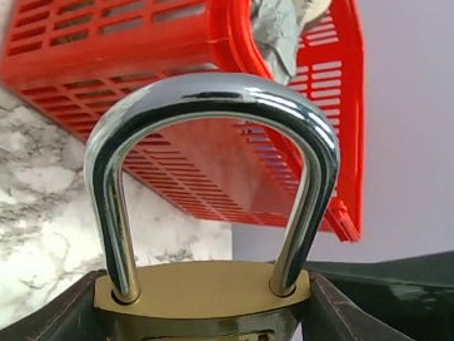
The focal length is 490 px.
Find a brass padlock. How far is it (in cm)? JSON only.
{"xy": [189, 314], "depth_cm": 12.5}
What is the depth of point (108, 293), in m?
0.130
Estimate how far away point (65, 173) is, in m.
0.485
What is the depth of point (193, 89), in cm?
8.1
